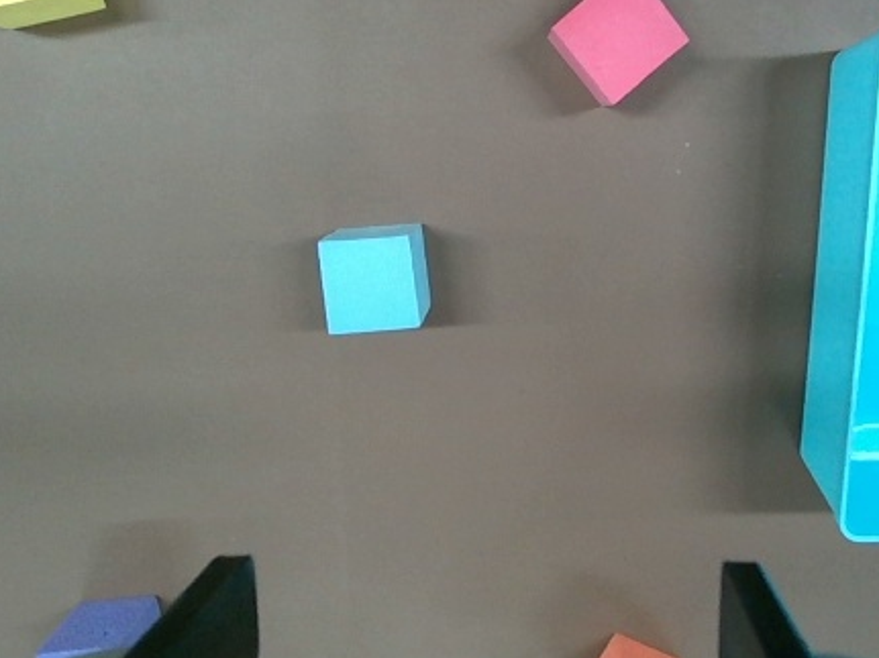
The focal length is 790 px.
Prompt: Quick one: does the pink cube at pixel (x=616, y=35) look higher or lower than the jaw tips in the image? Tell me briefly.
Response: In the image, the pink cube at pixel (x=616, y=35) appears higher than the jaw tips.

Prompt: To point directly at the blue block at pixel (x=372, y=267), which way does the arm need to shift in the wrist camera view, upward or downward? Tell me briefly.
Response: Move the hand up.

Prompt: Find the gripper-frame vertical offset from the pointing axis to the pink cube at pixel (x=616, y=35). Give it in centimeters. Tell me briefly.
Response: 17.6 cm up in the wrist view.

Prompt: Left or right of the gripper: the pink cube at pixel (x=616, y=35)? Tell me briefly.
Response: Should be right.

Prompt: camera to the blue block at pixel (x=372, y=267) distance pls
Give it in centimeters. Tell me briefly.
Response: I'd say 48.7 cm.

